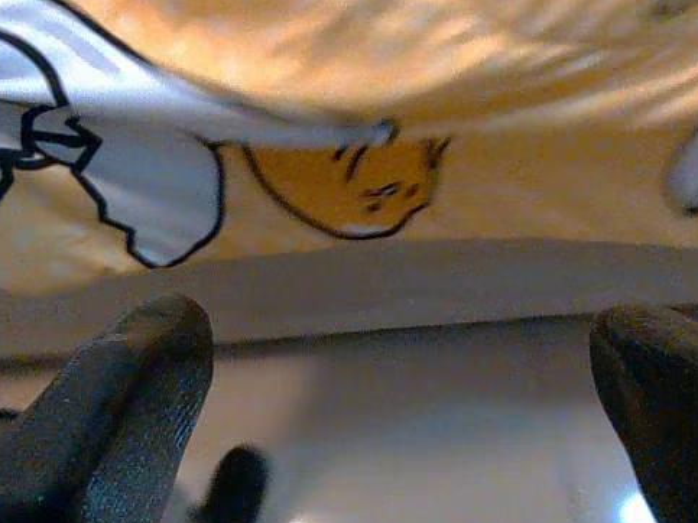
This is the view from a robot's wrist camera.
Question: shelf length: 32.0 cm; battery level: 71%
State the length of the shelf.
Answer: The shelf is 32.0 cm long.

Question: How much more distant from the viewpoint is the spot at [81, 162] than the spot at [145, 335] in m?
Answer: 0.270 m

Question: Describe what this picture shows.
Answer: Dark gripper fingers reach toward yellow-orange fabric printed with black-outlined cartoon shapes, above a plain greyish surface.

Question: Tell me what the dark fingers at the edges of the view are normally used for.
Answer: Gripping and holding objects

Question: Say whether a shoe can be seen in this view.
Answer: No, there is no shoe in view.

